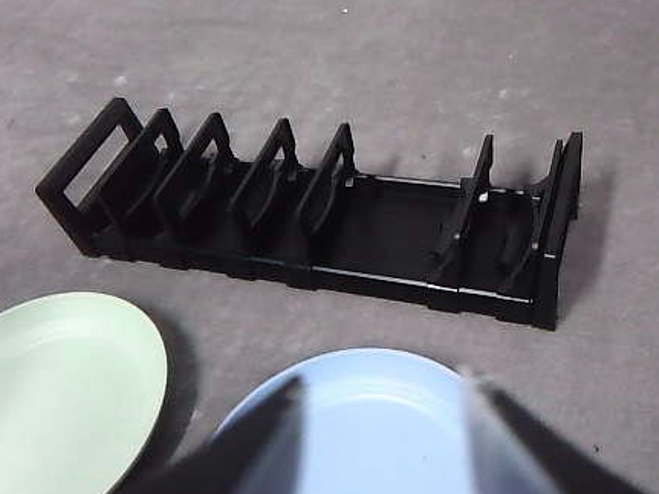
Prompt: How far does the hand need to go straight ahead to be even with the rack at (473, 245)? Give it in meters. Roughly is fine. Number only.
Response: 0.37

Prompt: Measure the sideways offset of the rack at (473, 245) from the jaws. Give it in meters. Roughly is fine.
Response: right by 0.06

